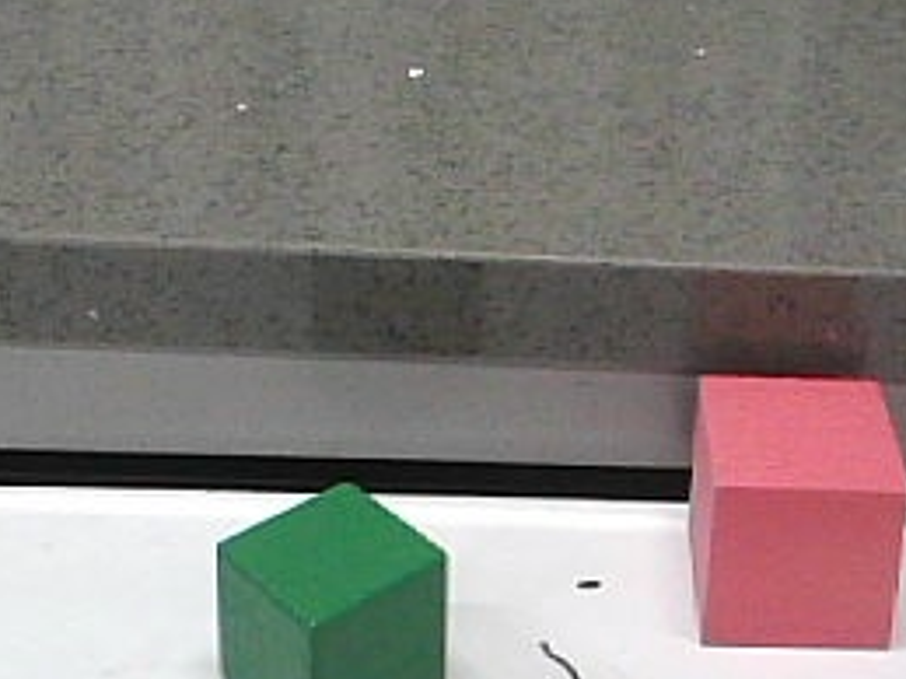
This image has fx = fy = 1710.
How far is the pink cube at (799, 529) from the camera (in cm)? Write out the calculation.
True span ≈ 8.2 cm
Edges: (799, 379), (799, 645)
Apparent span = 645 - 379 = 266 px
Depth = focal length · true span / apparent span = 1710 · 8.2 / 266 = 52.7 cm
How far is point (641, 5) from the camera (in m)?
0.779
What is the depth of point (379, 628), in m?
0.479
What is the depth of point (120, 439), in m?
0.590
